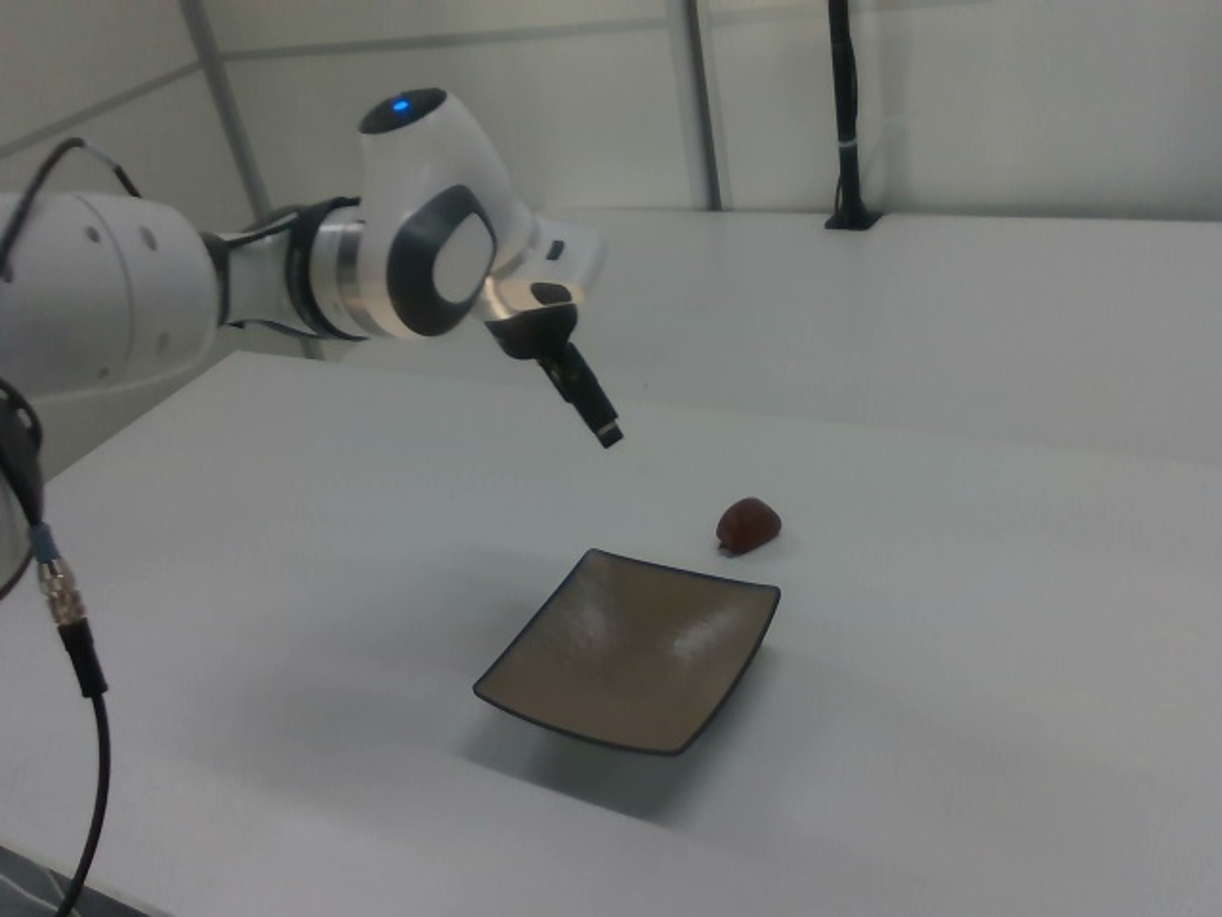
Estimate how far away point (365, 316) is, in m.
0.82
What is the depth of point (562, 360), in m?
0.98
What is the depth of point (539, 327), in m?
0.95
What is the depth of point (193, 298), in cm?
63.6
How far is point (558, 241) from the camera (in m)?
0.91
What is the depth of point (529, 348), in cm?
96.4
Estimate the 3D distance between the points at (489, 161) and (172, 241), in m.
0.29
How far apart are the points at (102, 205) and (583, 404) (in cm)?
44.4
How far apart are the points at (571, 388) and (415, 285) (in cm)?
20.1
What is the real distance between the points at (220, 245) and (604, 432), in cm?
36.5
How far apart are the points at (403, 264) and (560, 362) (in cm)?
21.9
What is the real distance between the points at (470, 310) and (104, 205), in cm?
35.9
